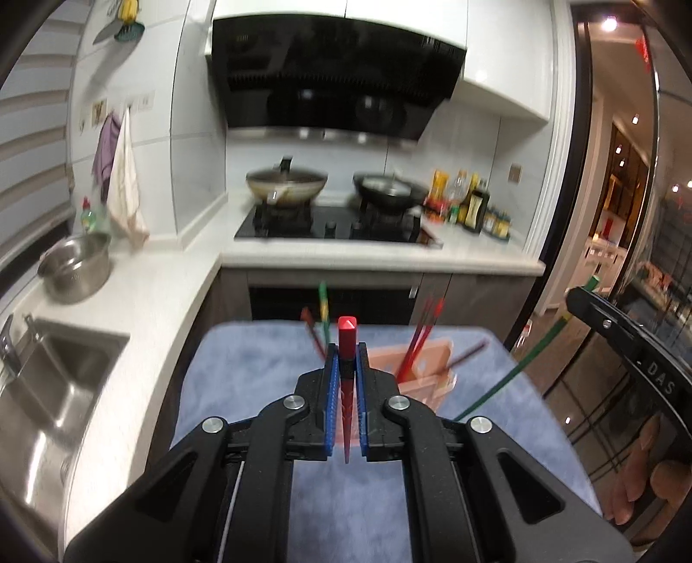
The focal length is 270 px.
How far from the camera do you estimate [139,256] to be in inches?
26.36

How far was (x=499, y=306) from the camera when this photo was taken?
107.3 cm

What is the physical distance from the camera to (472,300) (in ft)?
3.341

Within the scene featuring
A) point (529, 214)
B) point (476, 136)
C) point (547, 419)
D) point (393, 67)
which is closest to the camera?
point (547, 419)

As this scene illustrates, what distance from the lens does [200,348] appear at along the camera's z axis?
1.671 ft

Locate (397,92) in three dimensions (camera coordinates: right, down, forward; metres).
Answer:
(0.203, -0.754, 0.857)

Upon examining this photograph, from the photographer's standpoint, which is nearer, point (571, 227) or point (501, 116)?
point (501, 116)

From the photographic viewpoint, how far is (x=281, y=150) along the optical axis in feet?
3.739

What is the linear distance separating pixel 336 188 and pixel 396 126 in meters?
0.431

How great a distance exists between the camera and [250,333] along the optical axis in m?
0.559

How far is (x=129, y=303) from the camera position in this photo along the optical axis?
1.588 ft

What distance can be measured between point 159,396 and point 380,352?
0.380 m

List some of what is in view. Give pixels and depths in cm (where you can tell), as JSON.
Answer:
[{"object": "white counter", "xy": [143, 303], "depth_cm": 49.8}, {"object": "red chopstick", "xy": [347, 333]}, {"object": "glass door", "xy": [627, 173]}, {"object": "steel sink", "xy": [52, 381]}, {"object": "stove", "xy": [333, 223]}, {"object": "pink utensil holder", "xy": [426, 368], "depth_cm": 39.5}]

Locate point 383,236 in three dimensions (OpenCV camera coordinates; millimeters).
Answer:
(142, -170, 992)

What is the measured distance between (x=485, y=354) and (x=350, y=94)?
104.5 cm

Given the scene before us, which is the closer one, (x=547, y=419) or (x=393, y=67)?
(x=547, y=419)

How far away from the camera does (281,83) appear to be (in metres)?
0.802

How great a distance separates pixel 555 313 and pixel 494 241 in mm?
1871
